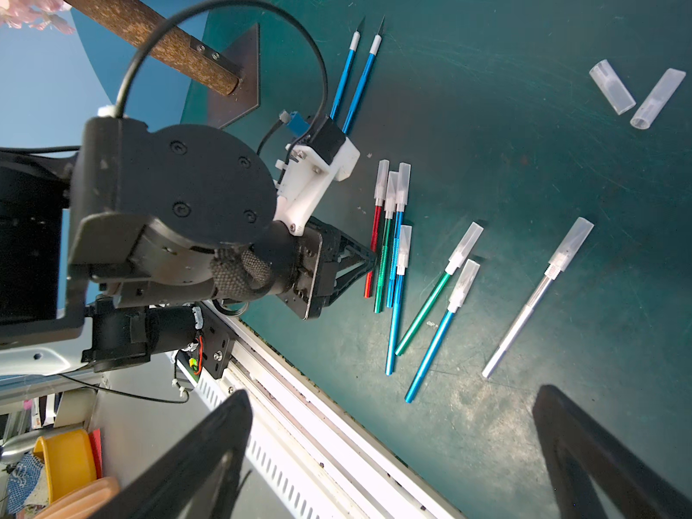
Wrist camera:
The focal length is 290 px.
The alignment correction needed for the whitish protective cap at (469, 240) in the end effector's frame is 73 millimetres to the right and 28 millimetres down.
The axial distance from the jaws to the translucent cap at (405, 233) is 211 millimetres.
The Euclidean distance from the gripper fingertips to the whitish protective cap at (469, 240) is 195 millimetres.
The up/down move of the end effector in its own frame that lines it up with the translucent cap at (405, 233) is 37 millimetres down.
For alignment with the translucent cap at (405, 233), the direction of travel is right.
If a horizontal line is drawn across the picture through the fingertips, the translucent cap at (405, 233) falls above it.
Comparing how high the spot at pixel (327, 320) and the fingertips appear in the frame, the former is higher.
